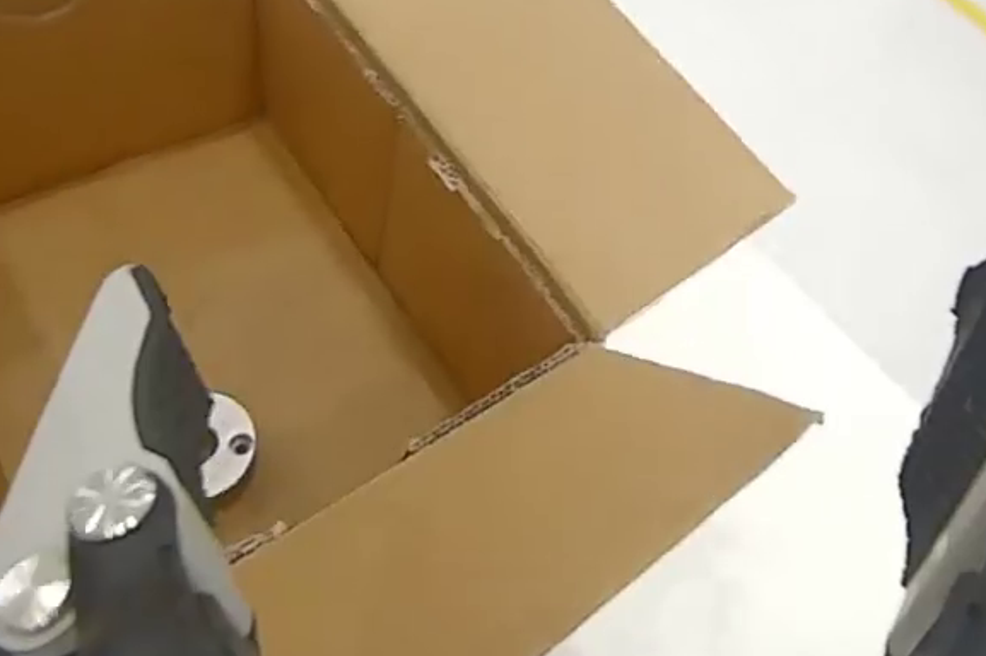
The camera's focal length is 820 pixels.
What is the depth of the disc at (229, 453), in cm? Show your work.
True span ≈ 4.7 cm
Edges: (226, 495), (235, 400)
Span in the image = sqrt((235 - 226)^2 + (495 - 400)^2) = 95 px
Distance = focal length * true span / span in the image = 820 * 4.7 / 95 = 40.6 cm
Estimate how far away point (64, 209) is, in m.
0.479
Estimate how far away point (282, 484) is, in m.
0.424
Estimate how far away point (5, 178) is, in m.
0.457
